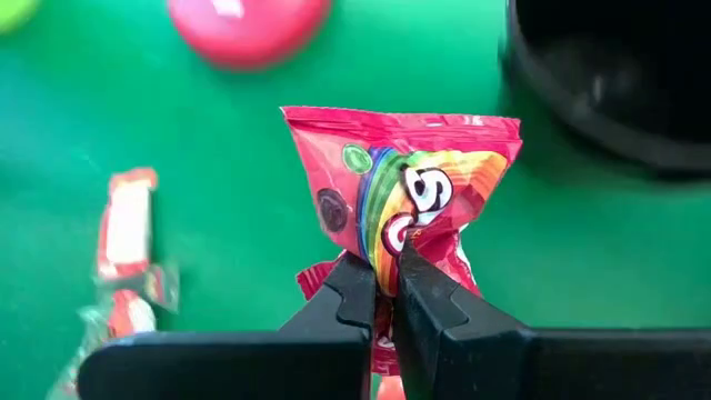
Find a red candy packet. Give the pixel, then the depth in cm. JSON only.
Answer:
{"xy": [402, 190], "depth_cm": 9.1}

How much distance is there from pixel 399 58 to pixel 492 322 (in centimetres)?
26.5

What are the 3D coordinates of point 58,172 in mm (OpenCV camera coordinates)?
(-271, -23, 325)

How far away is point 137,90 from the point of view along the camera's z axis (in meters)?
0.33

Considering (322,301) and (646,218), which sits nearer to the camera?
(322,301)

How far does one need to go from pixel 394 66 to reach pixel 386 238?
0.758 ft

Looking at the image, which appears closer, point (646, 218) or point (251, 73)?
point (646, 218)

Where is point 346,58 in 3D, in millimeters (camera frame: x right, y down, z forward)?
(-8, -115, 297)

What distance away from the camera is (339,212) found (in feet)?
0.31

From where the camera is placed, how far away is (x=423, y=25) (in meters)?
0.29

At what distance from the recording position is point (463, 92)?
0.27 metres

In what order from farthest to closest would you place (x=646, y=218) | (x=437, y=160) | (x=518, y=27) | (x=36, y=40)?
1. (x=36, y=40)
2. (x=646, y=218)
3. (x=518, y=27)
4. (x=437, y=160)

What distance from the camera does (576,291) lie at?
0.766 ft

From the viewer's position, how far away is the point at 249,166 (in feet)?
0.96

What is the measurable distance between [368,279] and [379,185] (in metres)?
0.03

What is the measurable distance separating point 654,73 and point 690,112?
0.04 meters

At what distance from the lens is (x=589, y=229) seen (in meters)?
0.24

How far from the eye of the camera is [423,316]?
66mm
